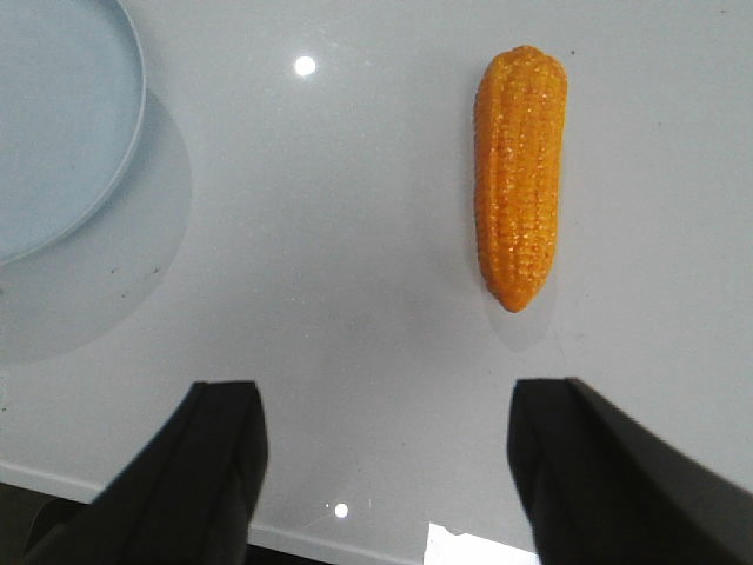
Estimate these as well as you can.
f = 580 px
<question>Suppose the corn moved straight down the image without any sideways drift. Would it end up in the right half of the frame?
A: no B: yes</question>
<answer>B</answer>
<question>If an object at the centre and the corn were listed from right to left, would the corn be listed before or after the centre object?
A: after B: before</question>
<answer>B</answer>
